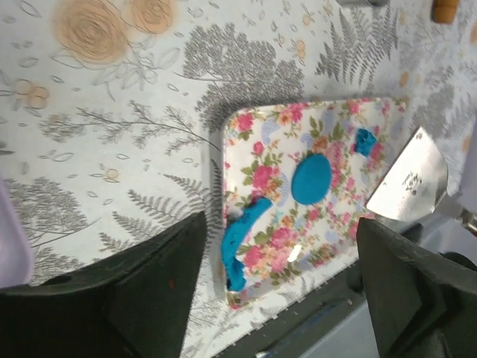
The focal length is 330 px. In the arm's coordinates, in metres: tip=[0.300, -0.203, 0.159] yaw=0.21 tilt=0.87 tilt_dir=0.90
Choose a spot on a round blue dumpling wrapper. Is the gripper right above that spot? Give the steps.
Round blue dumpling wrapper: at (311, 175)
Going straight down, the gripper lands at: (157, 158)
Error right in the picture ≈ 0.171 m
Error up in the picture ≈ -0.054 m
Picture right, in the arm's axes = (cos(yaw), sin(yaw)) = (cos(0.21), sin(0.21)) = (0.978, 0.208)
Picture up, in the arm's axes = (-sin(yaw), cos(yaw)) = (-0.208, 0.978)
Move = error right · picture right + error up · picture up = 0.171 · (0.978, 0.208) + (-0.054) · (-0.208, 0.978) = (0.178, -0.017) m
Target = tip + move = (0.300, -0.203) + (0.178, -0.017) = (0.478, -0.220) m
Length of the move = √(0.178² + (-0.017)²) = 0.179 m
Lined up (within 0.02 m)? 0.179 ≥ 0.02, so no
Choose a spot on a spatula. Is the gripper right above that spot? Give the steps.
Spatula: at (410, 196)
Going straight down, the gripper lands at: (157, 158)
Error right in the picture ≈ 0.202 m
Error up in the picture ≈ -0.054 m
Picture right, in the arm's axes = (cos(yaw), sin(yaw)) = (cos(0.21), sin(0.21)) = (0.978, 0.208)
Picture up, in the arm's axes = (-sin(yaw), cos(yaw)) = (-0.208, 0.978)
Move = error right · picture right + error up · picture up = 0.202 · (0.978, 0.208) + (-0.054) · (-0.208, 0.978) = (0.209, -0.011) m
Target = tip + move = (0.300, -0.203) + (0.209, -0.011) = (0.509, -0.214) m
Length of the move = √(0.209² + (-0.011)²) = 0.209 m
Lined up (within 0.02 m)? 0.209 ≥ 0.02, so no
